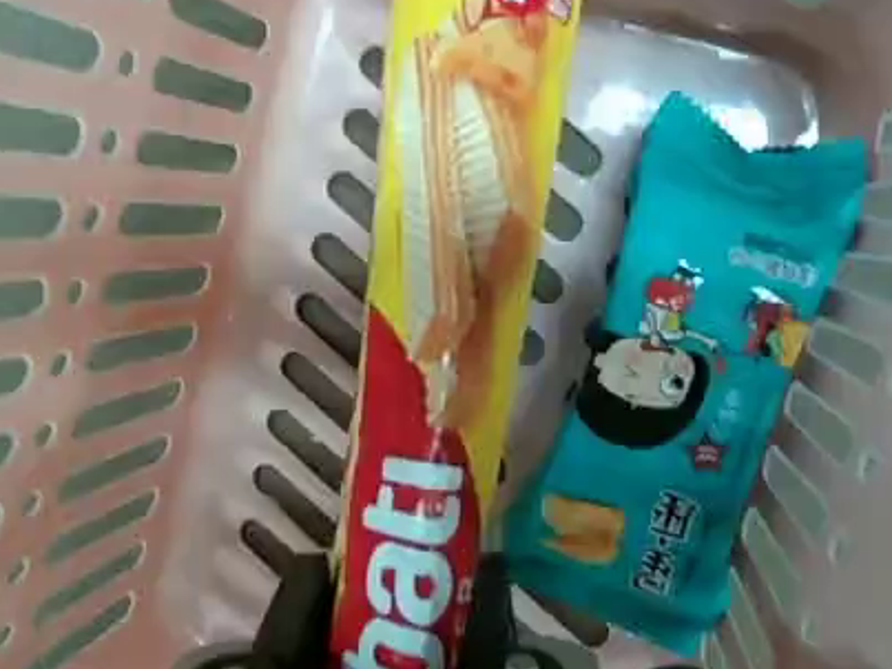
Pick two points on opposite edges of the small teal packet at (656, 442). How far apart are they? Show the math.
Actual span ≈ 12.1 cm
Endpoints: (599, 615), (754, 151)
Span in the image = √((754 − 599)² + (615 − 151)²) = 489 px
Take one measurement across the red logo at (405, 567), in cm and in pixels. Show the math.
Actual span ≈ 1.8 cm
Endpoints: (344, 561), (471, 574)
Span in the image = √((471 − 344)² + (574 − 561)²) = 128 px
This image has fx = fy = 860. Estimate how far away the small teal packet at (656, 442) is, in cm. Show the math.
Depth = focal length × actual span ÷ span in the image = 860 × 12.1 ÷ 489 = 21.3 cm
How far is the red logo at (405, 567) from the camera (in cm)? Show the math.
Depth = focal length × actual span ÷ span in the image = 860 × 1.8 ÷ 128 = 12.1 cm
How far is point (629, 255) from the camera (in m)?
0.204
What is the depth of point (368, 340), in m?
0.121
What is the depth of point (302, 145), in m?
0.245
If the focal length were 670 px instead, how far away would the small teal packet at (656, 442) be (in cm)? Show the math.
Depth = focal length × actual span ÷ span in the image = 670 × 12.1 ÷ 489 = 16.6 cm
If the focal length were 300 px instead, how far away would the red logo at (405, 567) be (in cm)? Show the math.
Depth = focal length × actual span ÷ span in the image = 300 × 1.8 ÷ 128 = 4.2 cm
